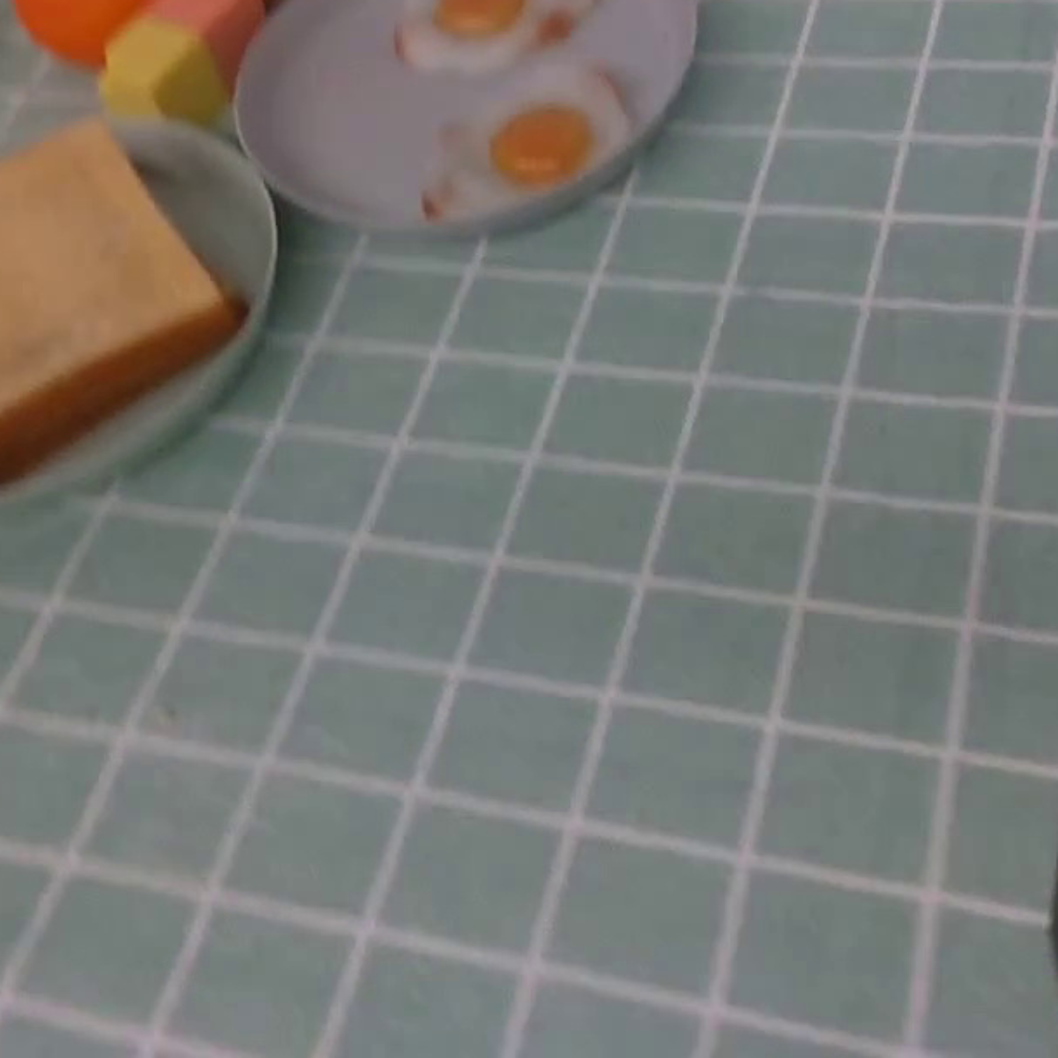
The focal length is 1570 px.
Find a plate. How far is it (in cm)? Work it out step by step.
Position in the image: (342, 110)
Edge pixels: (234, 118), (695, 35)
Apparent size = √((695 - 234)² + (118 - 35)²) = 468 px
Physical size ≈ 18.6 cm
Distance = focal length × physical size / apparent size = 1570 × 18.6 / 468 = 62.4 cm
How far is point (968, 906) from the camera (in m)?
0.40
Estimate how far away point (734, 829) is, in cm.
42.3
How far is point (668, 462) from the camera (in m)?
0.51
